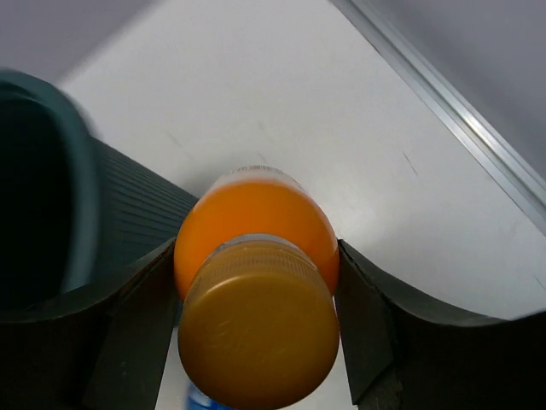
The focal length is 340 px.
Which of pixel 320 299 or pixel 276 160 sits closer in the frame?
pixel 320 299

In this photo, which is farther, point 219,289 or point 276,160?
point 276,160

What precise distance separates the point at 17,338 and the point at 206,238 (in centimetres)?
6.2

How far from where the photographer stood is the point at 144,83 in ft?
1.64

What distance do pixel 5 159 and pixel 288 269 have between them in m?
0.32

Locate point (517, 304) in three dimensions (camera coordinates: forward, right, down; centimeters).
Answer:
(31.2, 23.1, 8.9)

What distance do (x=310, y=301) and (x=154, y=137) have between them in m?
0.45

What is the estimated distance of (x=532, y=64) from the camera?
28.6 centimetres

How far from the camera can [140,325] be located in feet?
0.31

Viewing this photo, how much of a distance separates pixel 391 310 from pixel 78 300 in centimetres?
7.3

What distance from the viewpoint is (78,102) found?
532mm

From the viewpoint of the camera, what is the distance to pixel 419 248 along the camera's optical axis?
1.138ft

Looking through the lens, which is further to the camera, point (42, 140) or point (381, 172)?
point (381, 172)

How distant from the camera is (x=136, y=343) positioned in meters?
0.09

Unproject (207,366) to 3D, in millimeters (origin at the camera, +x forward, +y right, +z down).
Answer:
(80, -16, 38)

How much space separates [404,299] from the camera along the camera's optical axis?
82 millimetres

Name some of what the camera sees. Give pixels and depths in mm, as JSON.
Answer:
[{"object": "plain cap", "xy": [257, 342], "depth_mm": 80}, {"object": "orange bottle", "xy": [257, 214], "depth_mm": 109}]

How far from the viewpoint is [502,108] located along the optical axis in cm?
35.0
